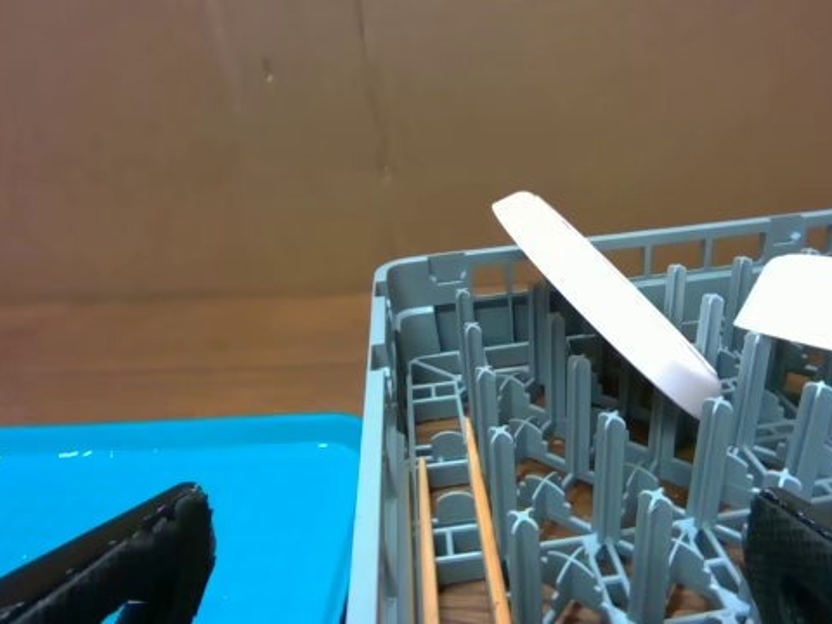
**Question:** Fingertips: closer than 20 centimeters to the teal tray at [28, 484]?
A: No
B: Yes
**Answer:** A

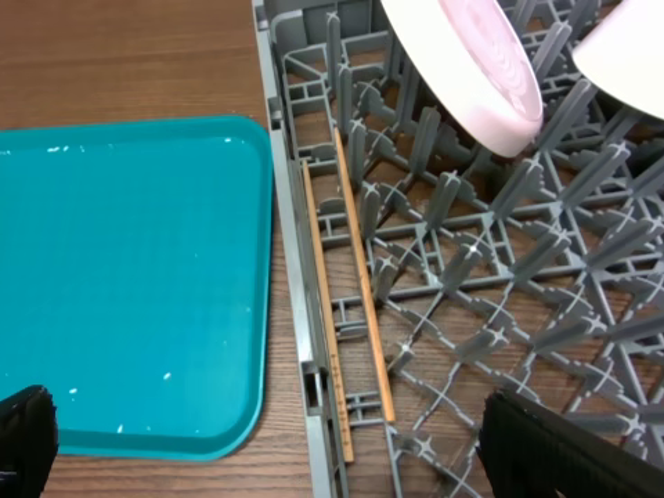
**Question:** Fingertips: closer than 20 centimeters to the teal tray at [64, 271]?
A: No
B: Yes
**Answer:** A

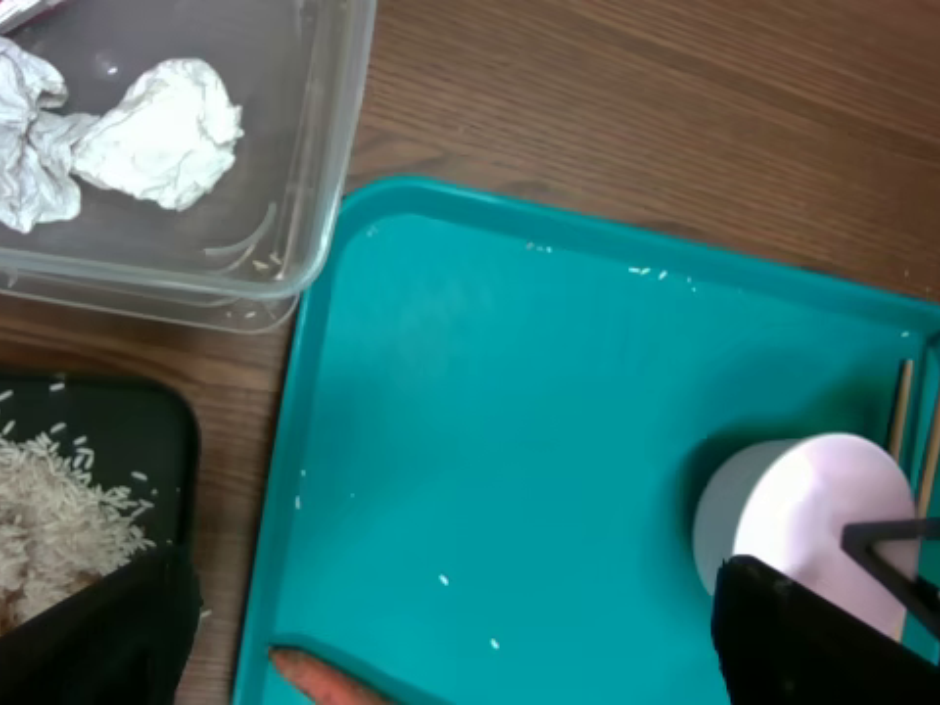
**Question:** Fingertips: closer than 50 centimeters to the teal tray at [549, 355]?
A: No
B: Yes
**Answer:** B

